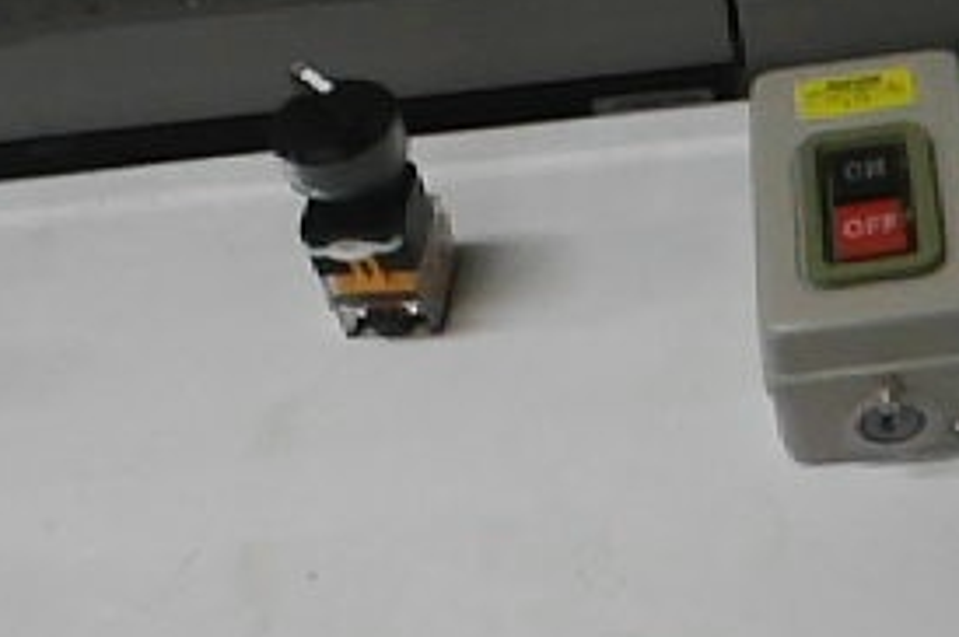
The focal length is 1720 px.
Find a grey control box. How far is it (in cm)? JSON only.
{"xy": [873, 253], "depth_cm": 40.6}
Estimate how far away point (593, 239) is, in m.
0.504
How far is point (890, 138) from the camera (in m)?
0.431
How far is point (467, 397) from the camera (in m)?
0.470
